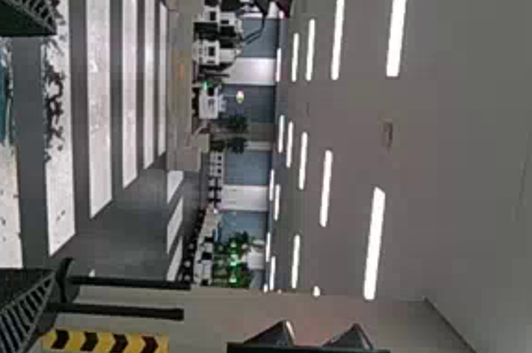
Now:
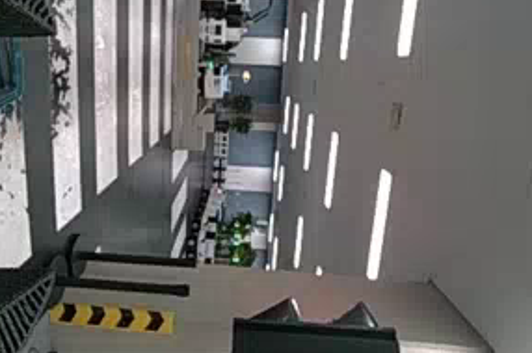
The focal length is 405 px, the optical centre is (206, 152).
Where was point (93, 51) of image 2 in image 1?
[87, 74]
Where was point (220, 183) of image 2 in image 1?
[216, 202]
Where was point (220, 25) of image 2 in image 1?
[213, 46]
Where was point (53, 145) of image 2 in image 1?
[45, 169]
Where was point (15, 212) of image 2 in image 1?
[7, 238]
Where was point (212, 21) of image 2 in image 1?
[206, 43]
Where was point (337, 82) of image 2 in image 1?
[330, 101]
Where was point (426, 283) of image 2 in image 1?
[423, 302]
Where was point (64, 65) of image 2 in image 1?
[57, 90]
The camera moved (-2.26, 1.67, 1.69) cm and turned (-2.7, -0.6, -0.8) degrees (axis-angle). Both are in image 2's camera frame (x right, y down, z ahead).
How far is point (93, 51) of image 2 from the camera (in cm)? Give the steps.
Match in image 1: (87, 74)
Lens distortion: small
Without the rotation = (87, 74) rotated by (2.7, 0.6, 0.8) degrees = (92, 53)
Shift in y = 53 − 51 = 2 px, too small to triangulate
Depth ≈ 306.3 cm
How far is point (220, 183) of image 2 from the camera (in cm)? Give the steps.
Match in image 1: (216, 202)
Lens distortion: small
Without the rotation = (216, 202) rotated by (2.7, 0.6, 0.8) degrees = (220, 183)
Shift in x = 220 − 220 = 0 px, too small to triangulate
Depth ≈ 1418.7 cm
